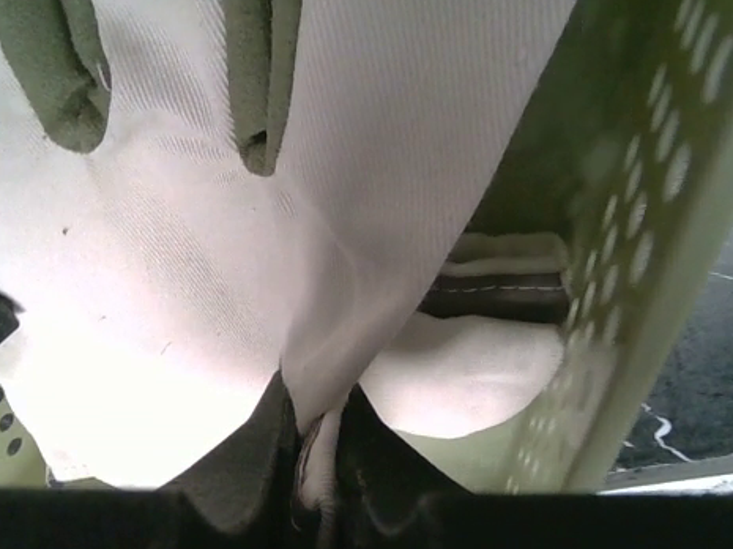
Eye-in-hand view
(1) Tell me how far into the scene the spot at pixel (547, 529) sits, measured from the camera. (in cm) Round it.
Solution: 3 centimetres.
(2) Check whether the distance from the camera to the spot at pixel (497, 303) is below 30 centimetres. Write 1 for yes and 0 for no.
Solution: 1
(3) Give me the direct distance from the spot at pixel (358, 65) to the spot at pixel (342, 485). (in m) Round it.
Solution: 0.06 metres.
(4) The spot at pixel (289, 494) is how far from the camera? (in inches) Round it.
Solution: 3 inches.
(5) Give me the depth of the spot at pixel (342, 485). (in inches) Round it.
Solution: 3 inches.
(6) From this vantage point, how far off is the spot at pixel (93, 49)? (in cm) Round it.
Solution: 9 centimetres.
